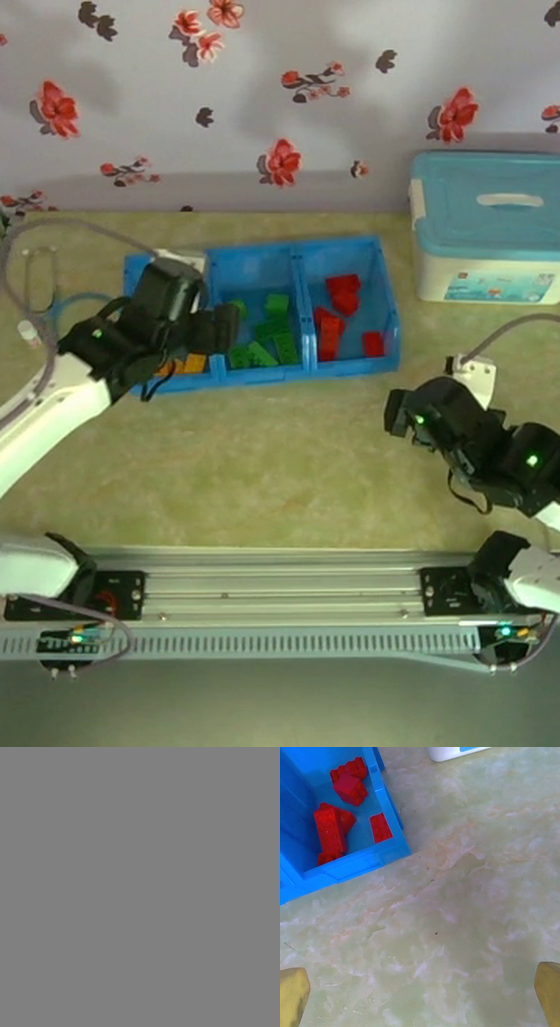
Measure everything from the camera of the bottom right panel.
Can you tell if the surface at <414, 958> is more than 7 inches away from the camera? yep
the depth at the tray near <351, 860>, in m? 0.282 meters
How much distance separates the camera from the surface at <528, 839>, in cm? 30.2 centimeters
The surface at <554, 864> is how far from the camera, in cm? 28.3 centimeters
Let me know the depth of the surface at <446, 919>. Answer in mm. 289 millimeters
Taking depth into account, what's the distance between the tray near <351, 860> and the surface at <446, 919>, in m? 0.139 meters
